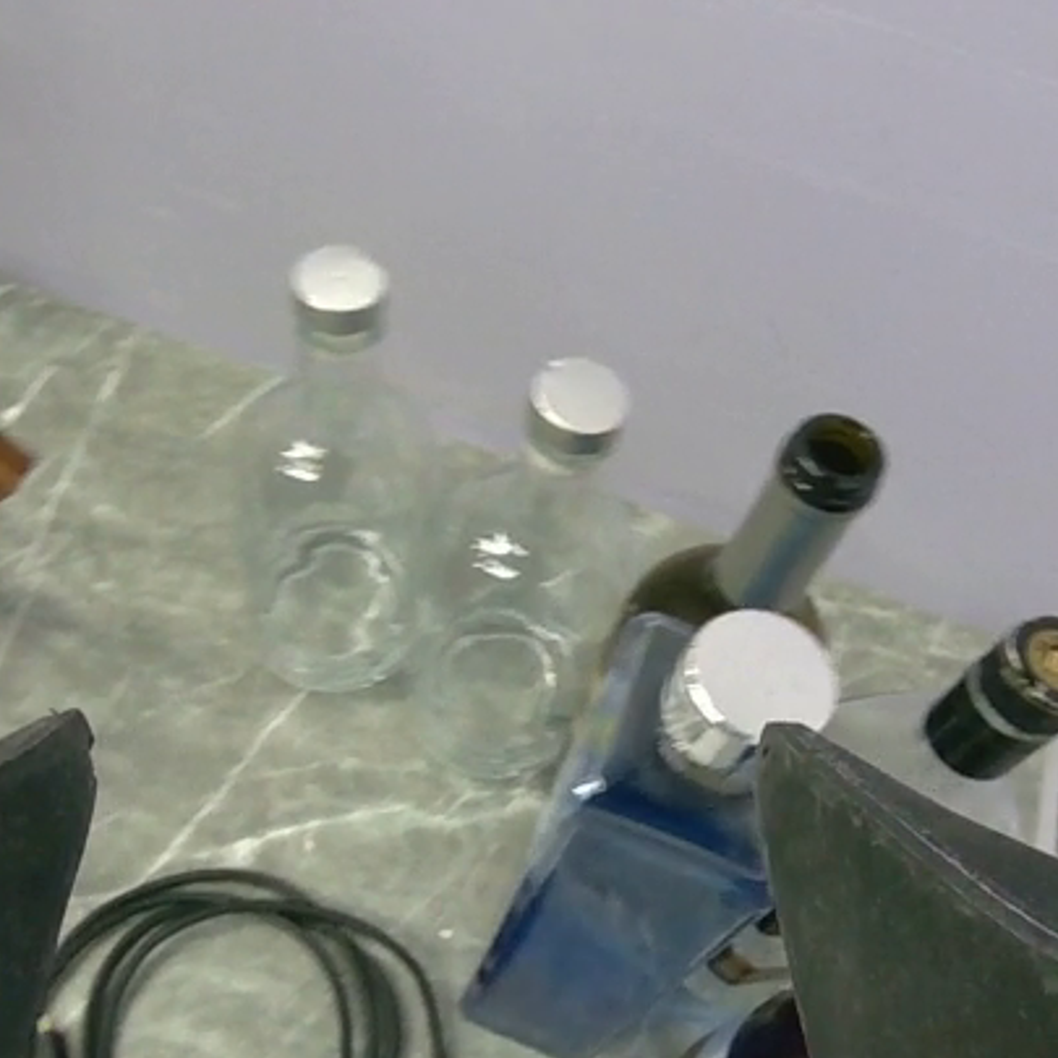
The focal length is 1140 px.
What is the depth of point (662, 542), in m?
0.647
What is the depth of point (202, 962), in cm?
50.6
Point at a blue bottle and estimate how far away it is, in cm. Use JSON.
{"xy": [646, 889], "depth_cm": 30.4}
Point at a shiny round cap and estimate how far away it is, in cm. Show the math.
Pixel: (338, 278)
Edges: (293, 291), (387, 291)
Apparent size = 387 - 293 = 94 px
Actual size: about 3.2 cm
Distance = focal length * actual size / apparent size = 1140 * 3.2 / 94 = 38.8 cm
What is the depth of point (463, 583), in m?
0.468
